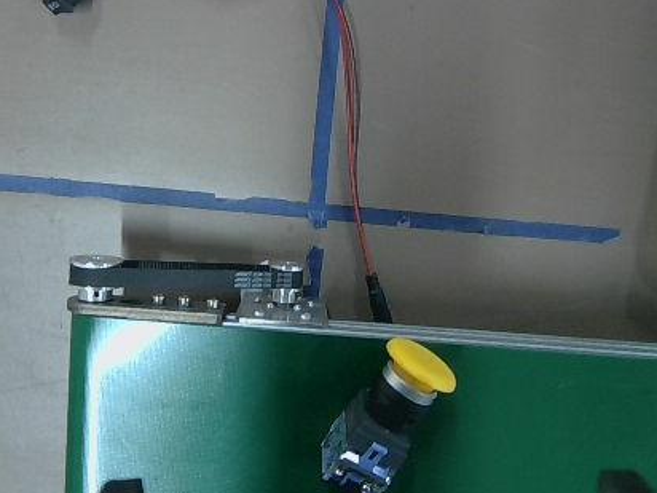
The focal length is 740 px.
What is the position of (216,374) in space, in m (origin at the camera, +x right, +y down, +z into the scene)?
(-0.058, 0.066, 0.382)

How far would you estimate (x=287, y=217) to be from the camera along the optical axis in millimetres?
446

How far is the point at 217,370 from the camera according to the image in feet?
1.254

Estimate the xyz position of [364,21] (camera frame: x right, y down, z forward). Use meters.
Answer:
(0.021, -0.132, 0.430)

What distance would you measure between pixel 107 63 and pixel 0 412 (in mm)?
226

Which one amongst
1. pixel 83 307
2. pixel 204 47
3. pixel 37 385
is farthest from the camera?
pixel 37 385

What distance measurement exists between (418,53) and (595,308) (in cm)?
19.1

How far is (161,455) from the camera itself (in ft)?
1.272

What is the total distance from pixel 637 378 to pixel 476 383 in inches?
3.30

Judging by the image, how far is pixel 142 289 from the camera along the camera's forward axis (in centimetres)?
39.1

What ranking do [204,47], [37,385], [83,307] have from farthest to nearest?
[37,385] → [204,47] → [83,307]

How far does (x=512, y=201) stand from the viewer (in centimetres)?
45.0

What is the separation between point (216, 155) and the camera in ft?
1.440

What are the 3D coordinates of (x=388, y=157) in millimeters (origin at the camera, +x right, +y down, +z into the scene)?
(36, -54, 443)

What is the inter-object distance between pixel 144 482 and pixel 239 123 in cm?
20.7

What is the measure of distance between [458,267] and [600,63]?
14.7cm

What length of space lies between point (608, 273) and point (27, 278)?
355mm

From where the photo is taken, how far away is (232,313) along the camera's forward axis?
0.392 metres

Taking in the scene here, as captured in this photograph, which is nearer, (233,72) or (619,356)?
(619,356)

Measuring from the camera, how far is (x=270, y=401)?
15.17 inches

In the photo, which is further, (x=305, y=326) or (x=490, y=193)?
(x=490, y=193)

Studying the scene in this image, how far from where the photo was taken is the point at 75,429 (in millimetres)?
387
